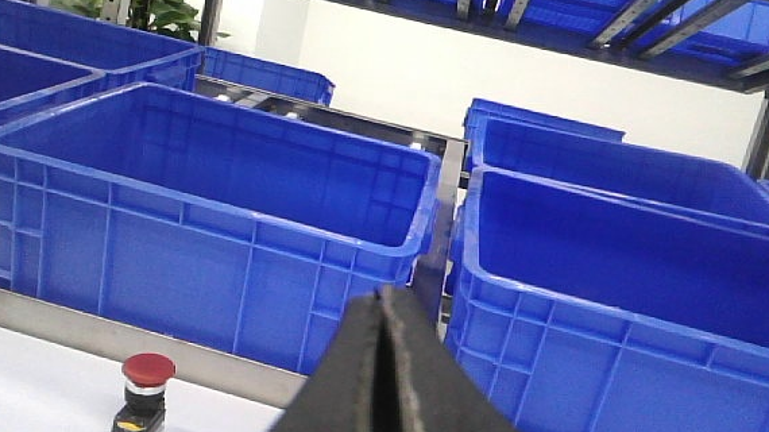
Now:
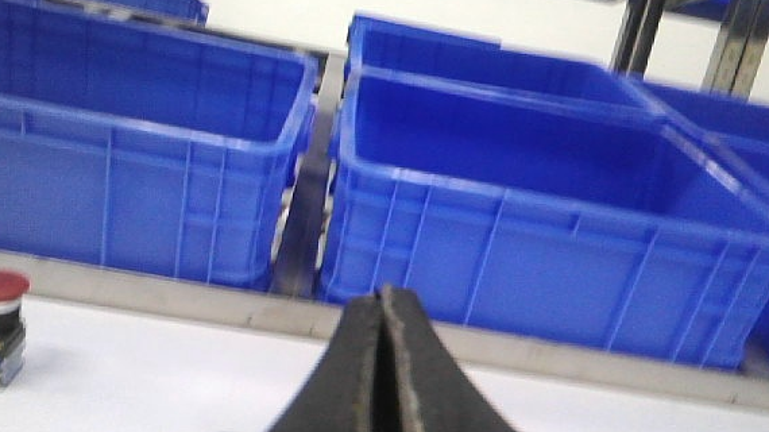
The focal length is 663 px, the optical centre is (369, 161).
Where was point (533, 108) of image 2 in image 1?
[663, 216]
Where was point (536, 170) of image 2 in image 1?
[664, 281]
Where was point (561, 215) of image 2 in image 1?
[695, 345]
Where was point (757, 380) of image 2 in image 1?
out of view
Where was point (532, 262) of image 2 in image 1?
[661, 391]
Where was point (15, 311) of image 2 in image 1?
[160, 395]
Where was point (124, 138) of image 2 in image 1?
[266, 233]
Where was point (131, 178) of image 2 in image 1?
[267, 271]
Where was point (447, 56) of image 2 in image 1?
[570, 151]
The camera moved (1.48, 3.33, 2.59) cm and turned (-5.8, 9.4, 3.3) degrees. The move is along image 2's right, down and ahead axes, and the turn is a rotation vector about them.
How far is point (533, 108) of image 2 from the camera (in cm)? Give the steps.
In image 1: (663, 216)
Lens distortion: small
Without the rotation = (663, 216) rotated by (5.8, -9.4, -3.3) degrees = (541, 134)
Shift in y = 134 − 108 = 26 px
Pixels from centre = 134 − 161 = -27 px
Depth = (focal length × move down − pixels from centre × move ahead) / shift = (663 × 3.33 − (-27) × 2.59) / 26 = (2207.79 − (-69.93)) / 26 = 2277.72 / 26 = 87.6 cm
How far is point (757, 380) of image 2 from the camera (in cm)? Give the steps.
In image 1: out of view, so can't triangulate
Depth ≈ 64.1 cm
